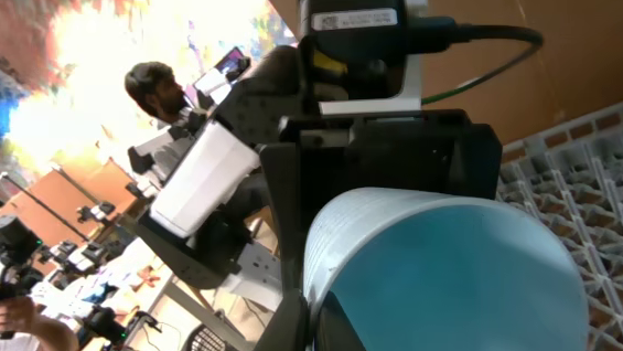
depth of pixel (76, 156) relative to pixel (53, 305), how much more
~1.88 m.
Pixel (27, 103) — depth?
~2.95 m.
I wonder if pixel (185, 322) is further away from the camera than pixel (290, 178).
Yes.
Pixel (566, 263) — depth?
~0.10 m.
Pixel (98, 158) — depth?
~3.11 m.
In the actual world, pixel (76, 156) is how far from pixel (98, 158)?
~0.22 m.
